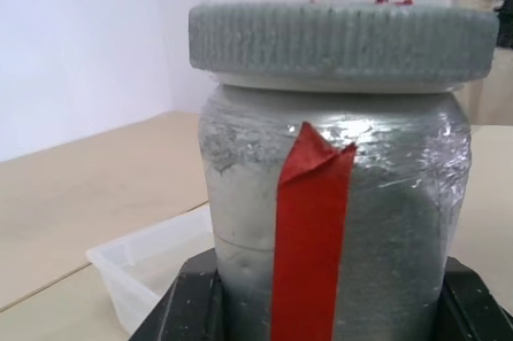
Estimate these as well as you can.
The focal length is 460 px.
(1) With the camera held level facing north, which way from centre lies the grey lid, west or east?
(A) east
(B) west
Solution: (A)
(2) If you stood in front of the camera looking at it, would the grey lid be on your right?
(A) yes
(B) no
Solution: (B)
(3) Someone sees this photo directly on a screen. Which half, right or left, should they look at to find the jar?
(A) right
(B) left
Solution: (A)
